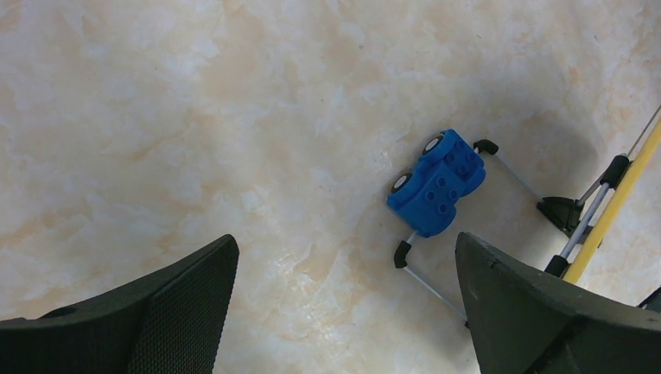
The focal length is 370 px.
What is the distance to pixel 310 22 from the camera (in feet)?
1.102

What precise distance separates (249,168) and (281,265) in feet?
0.286

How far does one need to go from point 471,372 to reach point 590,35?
0.394 meters

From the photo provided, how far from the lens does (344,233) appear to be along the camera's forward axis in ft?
1.105

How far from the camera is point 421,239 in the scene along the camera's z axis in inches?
13.96

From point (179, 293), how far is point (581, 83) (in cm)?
46.8

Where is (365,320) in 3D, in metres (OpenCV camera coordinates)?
(0.032, 0.122, 0.339)

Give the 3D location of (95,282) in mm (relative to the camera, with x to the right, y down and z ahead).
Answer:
(-180, 73, 289)

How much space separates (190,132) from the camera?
30.9 cm

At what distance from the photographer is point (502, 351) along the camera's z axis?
100 millimetres

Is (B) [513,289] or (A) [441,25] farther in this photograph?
(A) [441,25]

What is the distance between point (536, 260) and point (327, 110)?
0.884 feet

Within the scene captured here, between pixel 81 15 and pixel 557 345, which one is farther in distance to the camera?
pixel 81 15

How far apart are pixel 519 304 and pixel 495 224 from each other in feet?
1.013

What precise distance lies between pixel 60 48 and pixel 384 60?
26.2cm

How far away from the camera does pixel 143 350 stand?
0.274 feet

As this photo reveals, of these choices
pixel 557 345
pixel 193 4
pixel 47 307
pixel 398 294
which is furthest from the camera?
pixel 398 294

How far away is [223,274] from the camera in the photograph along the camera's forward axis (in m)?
0.130

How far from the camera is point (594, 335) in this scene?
0.064m

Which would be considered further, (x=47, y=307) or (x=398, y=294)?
(x=398, y=294)

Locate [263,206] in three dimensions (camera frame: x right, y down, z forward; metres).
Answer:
(-0.056, 0.017, 0.321)

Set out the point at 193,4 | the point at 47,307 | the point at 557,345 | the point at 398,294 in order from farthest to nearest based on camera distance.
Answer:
the point at 398,294 > the point at 193,4 > the point at 47,307 > the point at 557,345

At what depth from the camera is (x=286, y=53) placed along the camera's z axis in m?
0.330
